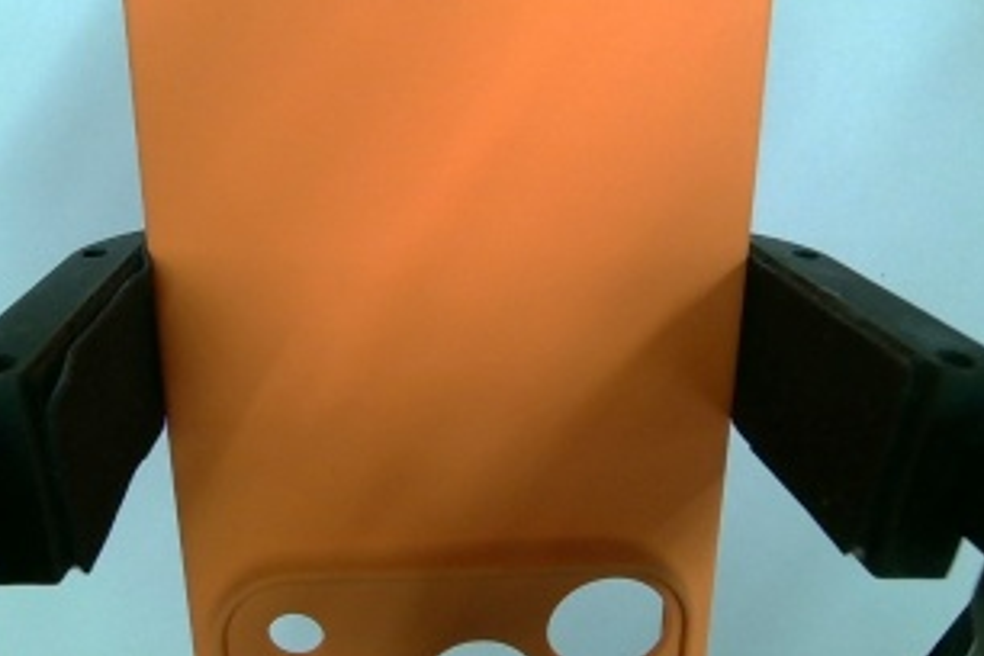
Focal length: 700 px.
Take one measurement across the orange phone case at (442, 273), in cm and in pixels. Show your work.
Physical size ≈ 7.1 cm
Edges: (159, 273), (741, 273)
Apparent size = 741 - 159 = 582 px
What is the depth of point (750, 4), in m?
0.078
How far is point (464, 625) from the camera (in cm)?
9.2
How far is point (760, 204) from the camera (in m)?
0.197
